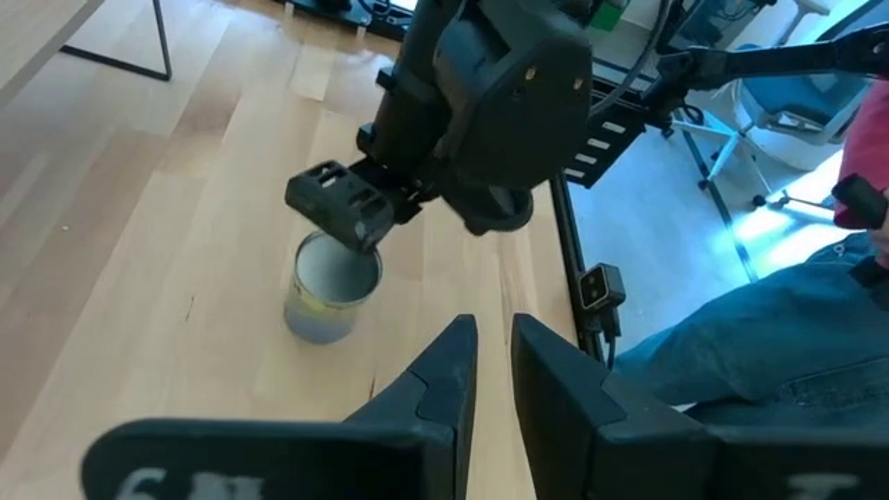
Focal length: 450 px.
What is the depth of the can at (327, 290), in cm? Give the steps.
Real size ≈ 5.6 cm
Edge pixels: (291, 277), (362, 303)
Apparent size = sqrt((362 - 291)^2 + (303 - 277)^2) = 76 px
Depth = focal length * real size / apparent size = 450 * 5.6 / 76 = 33.2 cm
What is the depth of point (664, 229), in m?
2.148
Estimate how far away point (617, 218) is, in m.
2.063
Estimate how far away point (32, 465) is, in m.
0.298
